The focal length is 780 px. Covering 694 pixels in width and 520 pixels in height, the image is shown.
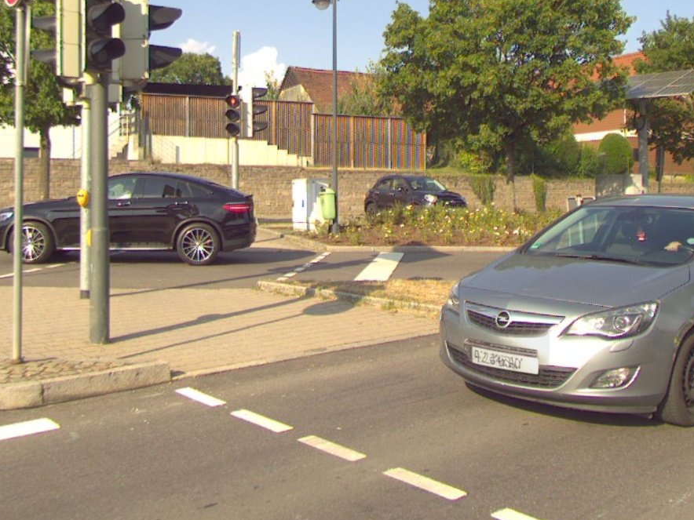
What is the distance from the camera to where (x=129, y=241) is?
13.4 metres

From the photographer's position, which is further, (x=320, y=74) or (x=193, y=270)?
(x=320, y=74)

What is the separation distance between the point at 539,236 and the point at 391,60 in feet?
53.4

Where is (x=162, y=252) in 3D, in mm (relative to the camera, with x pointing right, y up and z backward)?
(-3613, 147, -15182)

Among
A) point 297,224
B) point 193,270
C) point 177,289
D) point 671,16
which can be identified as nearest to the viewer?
point 177,289

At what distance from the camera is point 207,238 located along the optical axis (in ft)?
44.4

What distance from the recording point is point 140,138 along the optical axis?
3297cm

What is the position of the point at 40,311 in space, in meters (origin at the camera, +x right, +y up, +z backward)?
(-3.31, -0.53, -8.38)

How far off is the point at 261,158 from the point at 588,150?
1861 cm

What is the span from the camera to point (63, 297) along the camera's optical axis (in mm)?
9239

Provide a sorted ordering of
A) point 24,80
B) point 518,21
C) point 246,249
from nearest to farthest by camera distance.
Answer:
point 24,80
point 246,249
point 518,21

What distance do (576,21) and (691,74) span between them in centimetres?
546

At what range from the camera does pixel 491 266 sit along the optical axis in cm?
604

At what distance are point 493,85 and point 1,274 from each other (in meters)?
12.8

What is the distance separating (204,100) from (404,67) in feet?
50.0

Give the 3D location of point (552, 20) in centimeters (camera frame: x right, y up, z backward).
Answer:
(534, 600, -2004)

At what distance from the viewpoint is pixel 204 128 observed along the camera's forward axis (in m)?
34.7

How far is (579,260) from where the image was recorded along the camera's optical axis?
5604mm

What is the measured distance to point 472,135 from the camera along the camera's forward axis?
68.3ft

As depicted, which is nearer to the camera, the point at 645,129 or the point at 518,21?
the point at 518,21

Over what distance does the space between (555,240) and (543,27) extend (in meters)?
14.3

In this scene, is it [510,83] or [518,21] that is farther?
[510,83]

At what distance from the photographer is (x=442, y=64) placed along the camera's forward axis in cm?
2187
